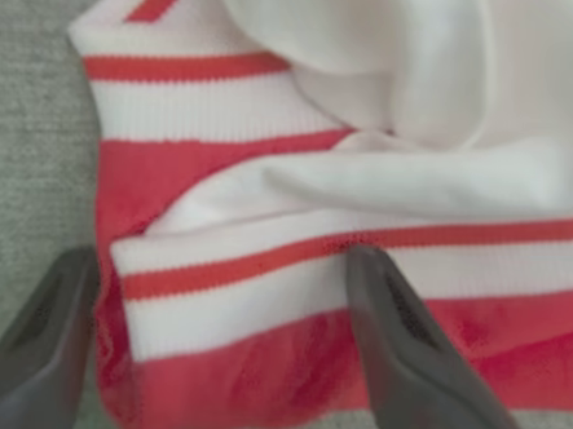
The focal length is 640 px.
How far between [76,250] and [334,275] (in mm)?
41

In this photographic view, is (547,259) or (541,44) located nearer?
(541,44)

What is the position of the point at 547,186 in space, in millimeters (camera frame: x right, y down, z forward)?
(35, -4, 90)

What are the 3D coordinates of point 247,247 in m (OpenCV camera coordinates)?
(-0.006, 0.005, 0.098)

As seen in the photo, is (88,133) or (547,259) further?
(547,259)

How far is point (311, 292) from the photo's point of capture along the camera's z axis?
0.339ft

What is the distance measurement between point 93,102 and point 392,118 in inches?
1.72

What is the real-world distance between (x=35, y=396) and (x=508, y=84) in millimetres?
73

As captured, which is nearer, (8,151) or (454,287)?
(8,151)

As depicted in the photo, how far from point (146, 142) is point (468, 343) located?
0.209ft

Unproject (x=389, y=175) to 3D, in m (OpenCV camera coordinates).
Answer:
(0.015, -0.006, 0.095)

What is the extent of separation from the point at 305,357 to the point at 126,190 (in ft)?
0.131

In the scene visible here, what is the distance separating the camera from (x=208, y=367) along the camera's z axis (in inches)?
3.89

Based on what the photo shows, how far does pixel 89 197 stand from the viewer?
0.091m

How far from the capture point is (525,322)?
0.112m

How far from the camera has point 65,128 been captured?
0.089m

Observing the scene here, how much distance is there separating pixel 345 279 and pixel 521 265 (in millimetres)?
30

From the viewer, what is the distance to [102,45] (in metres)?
0.088

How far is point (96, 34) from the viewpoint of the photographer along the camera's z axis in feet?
0.289

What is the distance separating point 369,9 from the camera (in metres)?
0.087

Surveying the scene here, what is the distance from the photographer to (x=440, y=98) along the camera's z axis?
0.090m
